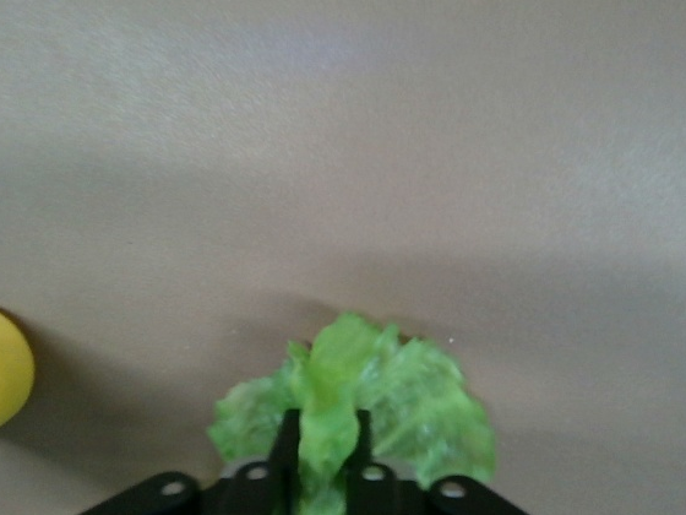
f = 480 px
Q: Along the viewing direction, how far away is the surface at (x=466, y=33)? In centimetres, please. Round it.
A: 15 cm
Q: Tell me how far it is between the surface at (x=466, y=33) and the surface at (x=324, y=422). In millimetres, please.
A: 125 mm
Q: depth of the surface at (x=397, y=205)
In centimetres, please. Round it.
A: 16 cm
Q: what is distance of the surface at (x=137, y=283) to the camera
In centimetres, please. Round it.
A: 17 cm
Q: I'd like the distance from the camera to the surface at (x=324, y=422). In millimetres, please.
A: 131 mm
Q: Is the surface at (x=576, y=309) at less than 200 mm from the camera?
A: yes
